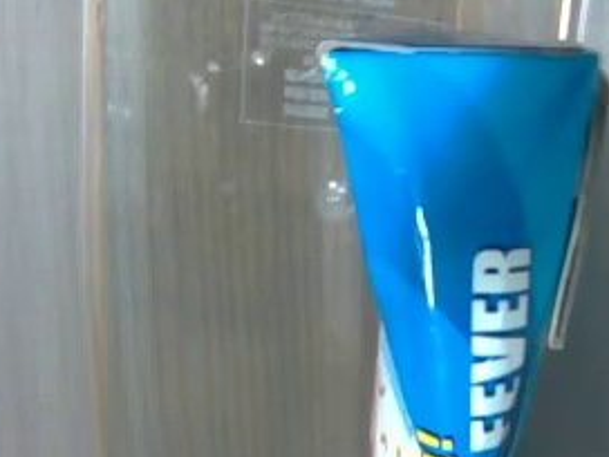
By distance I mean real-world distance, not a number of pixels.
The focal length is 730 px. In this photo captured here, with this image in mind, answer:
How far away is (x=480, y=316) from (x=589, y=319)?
15.1 cm

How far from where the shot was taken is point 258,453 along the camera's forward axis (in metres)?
0.203

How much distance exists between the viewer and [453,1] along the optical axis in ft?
0.610

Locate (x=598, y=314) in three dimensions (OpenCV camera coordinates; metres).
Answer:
(0.087, 0.025, 0.203)

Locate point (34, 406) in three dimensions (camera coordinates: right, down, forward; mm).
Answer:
(-66, 46, 198)

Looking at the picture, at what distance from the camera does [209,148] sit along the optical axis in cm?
18.9

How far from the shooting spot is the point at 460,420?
7.0cm

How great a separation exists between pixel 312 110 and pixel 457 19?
4.4 cm

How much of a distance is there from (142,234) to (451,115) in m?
0.135

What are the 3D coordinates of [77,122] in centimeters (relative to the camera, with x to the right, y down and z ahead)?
(-5.1, -2.4, 18.7)

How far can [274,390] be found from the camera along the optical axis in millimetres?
201

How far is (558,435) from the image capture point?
0.209 metres

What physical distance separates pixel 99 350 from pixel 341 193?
73 mm

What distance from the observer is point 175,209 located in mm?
191

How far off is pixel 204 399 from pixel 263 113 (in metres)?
0.077

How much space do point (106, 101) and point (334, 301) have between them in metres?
0.073

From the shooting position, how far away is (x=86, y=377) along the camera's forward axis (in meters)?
0.197

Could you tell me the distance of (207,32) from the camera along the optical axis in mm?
185
